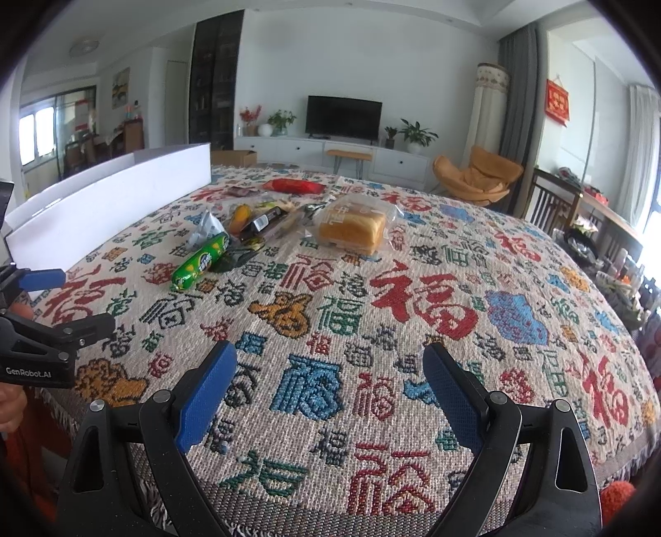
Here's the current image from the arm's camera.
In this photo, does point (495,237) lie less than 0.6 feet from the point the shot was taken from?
No.
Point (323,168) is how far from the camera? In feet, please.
8.9
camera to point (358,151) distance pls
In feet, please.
8.4
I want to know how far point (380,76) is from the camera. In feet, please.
7.3
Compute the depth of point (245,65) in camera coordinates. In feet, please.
7.3
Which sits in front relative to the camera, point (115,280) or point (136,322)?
point (136,322)
